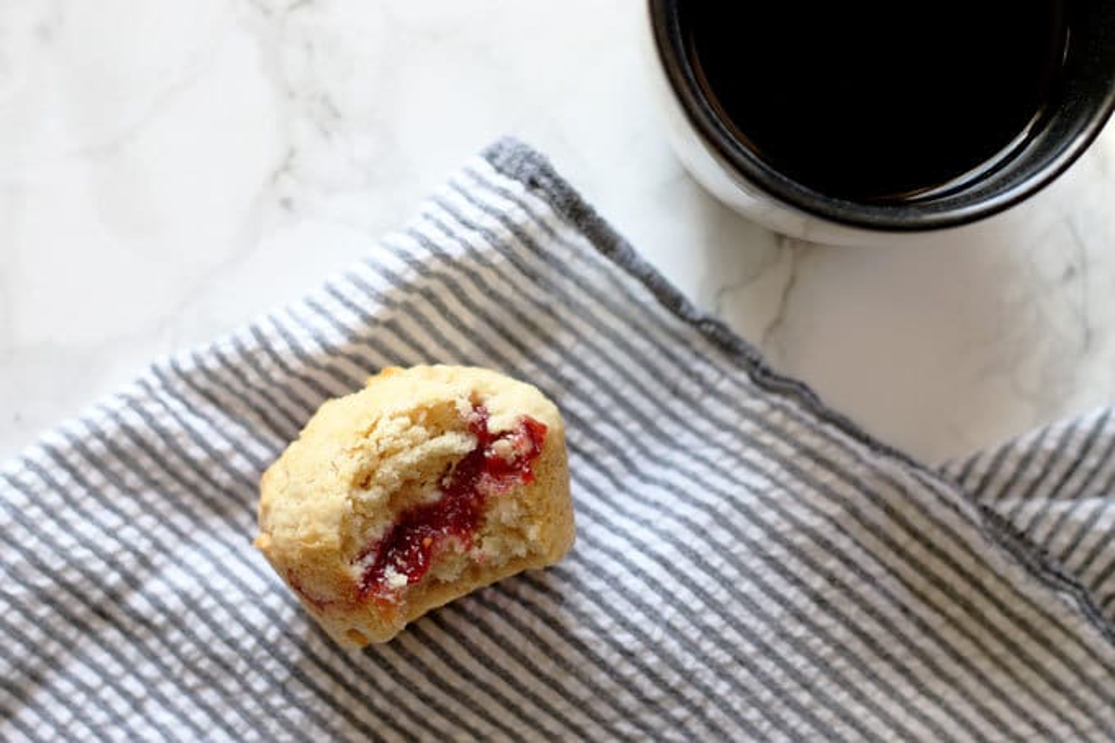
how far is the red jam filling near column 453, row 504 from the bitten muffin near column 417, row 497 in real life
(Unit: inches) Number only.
0.3
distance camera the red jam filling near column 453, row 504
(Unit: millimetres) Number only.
393
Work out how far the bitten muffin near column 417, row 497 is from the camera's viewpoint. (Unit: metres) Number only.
0.392
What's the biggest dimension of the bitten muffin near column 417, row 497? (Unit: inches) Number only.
2.4
